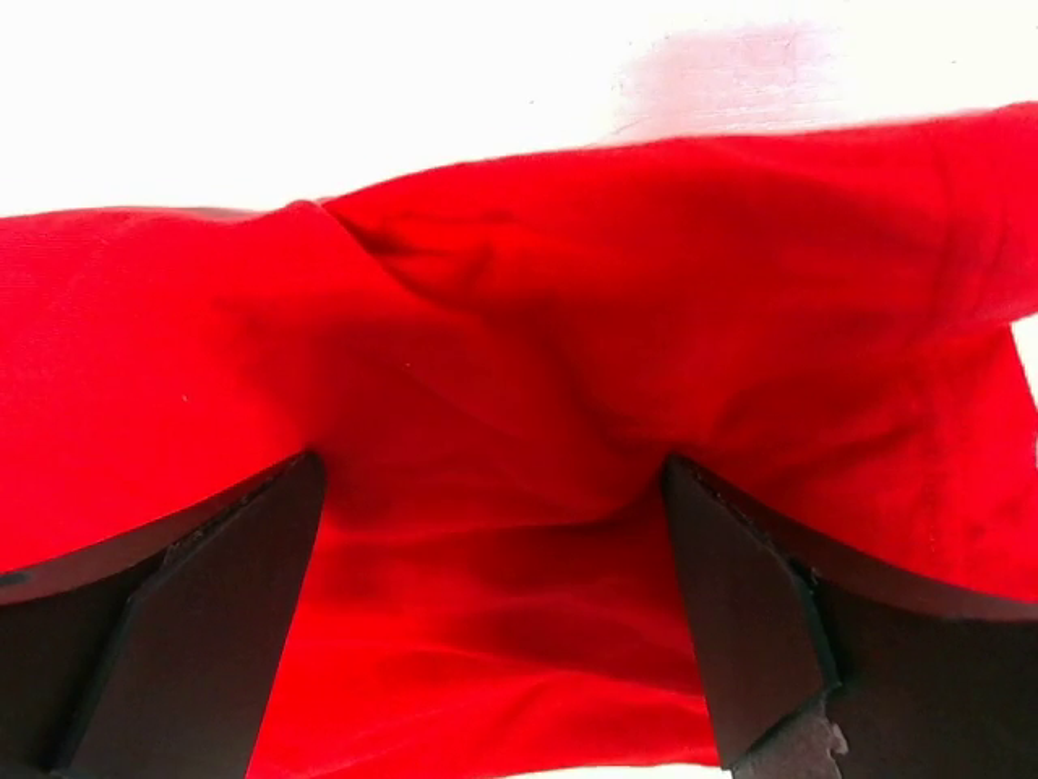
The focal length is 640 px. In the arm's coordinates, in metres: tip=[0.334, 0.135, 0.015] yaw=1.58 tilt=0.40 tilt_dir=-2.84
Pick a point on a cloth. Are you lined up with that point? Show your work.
Cloth: at (492, 340)
Going straight down, the gripper lands at: (492, 469)
Gap right in the image ~ 0.001 m
Gap up in the image ~ 0.036 m
Image right, in the arm's axes = (cos(yaw), sin(yaw)) = (cos(1.58), sin(1.58)) = (-0.009, 1.000)
Image up, in the arm's axes = (-sin(yaw), cos(yaw)) = (-1.000, -0.009)
Move = gap right * image right + gap up * image up = 0.001 * (-0.009, 1.000) + 0.036 * (-1.000, -0.009) = (-0.036, 0.001) m
New position = tip + move = (0.334, 0.135) + (-0.036, 0.001) = (0.298, 0.136) m
Distance to move = sqrt((-0.036)**2 + 0.001**2) = 0.036 m
Lined up (within 0.02 m)? 0.036 >= 0.02, so no
